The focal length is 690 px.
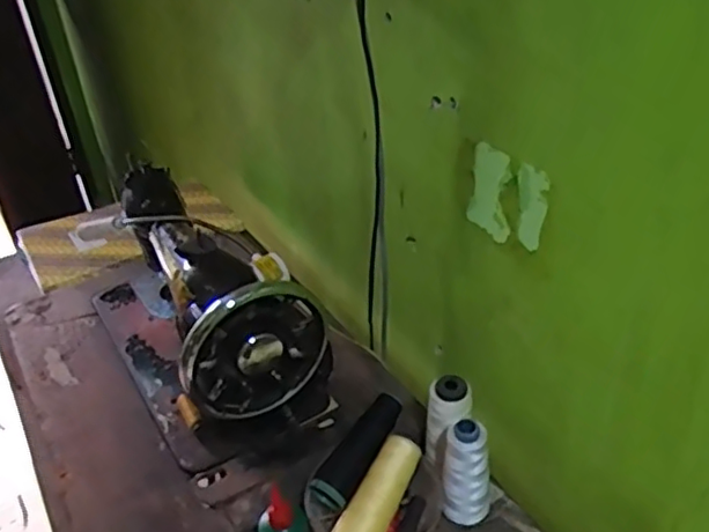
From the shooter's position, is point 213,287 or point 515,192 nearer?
point 515,192

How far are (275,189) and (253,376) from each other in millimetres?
458

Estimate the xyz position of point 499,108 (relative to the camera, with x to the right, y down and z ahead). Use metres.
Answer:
(0.118, -0.129, 0.563)

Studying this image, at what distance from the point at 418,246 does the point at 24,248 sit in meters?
0.660

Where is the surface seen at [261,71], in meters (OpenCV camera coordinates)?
(-0.122, -0.258, 0.917)

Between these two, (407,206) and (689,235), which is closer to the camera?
(689,235)

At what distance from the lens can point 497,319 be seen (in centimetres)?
66.8

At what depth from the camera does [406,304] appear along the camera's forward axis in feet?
2.622

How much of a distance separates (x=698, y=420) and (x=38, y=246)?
0.945m

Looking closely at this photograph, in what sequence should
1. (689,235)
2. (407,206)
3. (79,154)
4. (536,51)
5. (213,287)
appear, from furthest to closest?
(79,154) → (407,206) → (213,287) → (536,51) → (689,235)

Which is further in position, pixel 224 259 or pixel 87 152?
pixel 87 152

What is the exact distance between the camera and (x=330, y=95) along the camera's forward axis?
79.2cm

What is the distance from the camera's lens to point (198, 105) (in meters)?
1.348

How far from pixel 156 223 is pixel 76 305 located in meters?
0.255

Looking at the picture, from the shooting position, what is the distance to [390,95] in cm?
68.7

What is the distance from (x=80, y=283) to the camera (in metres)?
0.986

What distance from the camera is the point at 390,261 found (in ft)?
2.572

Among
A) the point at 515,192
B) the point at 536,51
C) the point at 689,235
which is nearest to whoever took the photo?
the point at 689,235

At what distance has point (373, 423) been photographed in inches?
25.62

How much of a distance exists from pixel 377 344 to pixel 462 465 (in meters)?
0.251

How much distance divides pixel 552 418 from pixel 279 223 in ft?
1.855

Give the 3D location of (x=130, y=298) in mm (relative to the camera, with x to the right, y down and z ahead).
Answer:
(-302, 44, 938)

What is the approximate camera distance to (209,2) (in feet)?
3.994
